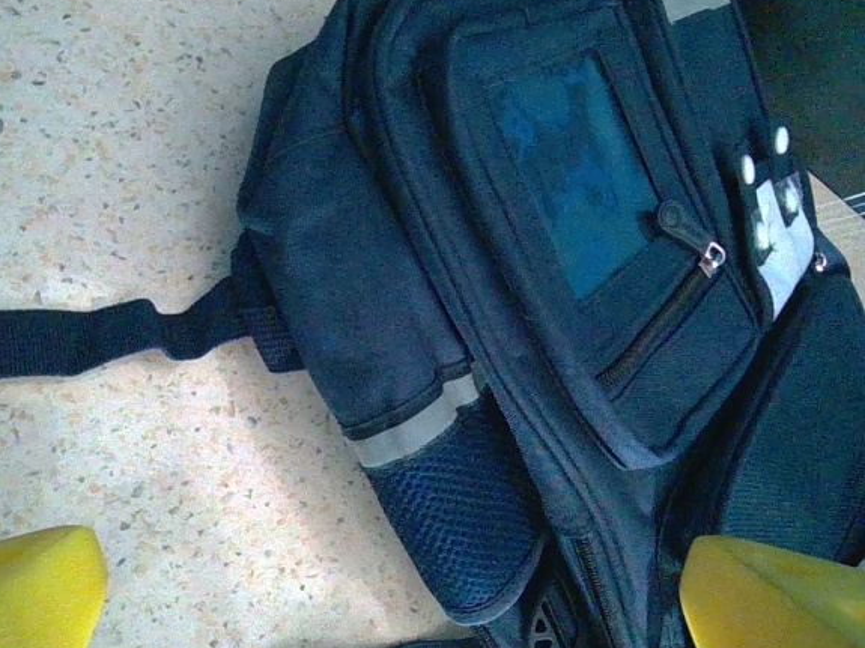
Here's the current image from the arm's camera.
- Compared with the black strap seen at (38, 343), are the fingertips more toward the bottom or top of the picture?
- Bottom
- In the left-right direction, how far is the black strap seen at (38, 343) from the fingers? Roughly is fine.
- 112 mm to the left
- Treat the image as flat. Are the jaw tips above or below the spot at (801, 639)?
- Above
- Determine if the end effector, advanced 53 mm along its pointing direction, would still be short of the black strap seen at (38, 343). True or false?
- True
